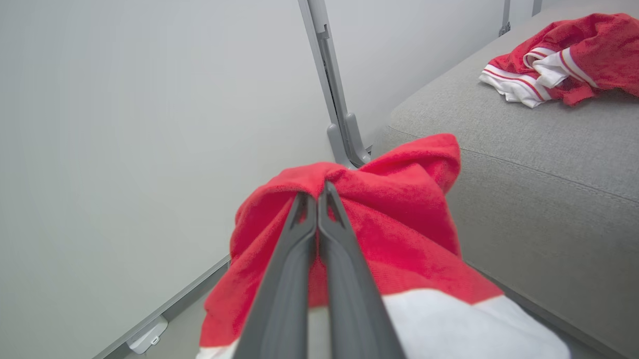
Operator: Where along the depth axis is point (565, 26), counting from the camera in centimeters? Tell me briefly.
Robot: Somewhere near 30.7 cm.
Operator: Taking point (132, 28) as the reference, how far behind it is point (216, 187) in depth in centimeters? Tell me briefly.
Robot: Estimated 19.8 cm.
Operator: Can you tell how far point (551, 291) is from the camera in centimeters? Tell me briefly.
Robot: 34.0 cm, roughly.
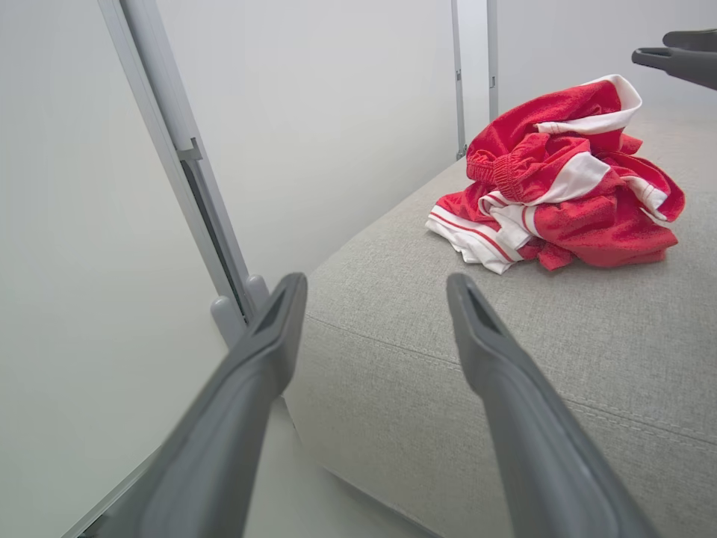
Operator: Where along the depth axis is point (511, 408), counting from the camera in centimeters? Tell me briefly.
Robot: Somewhere near 6.2 cm.
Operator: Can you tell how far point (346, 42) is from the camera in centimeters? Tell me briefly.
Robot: 80.3 cm, roughly.
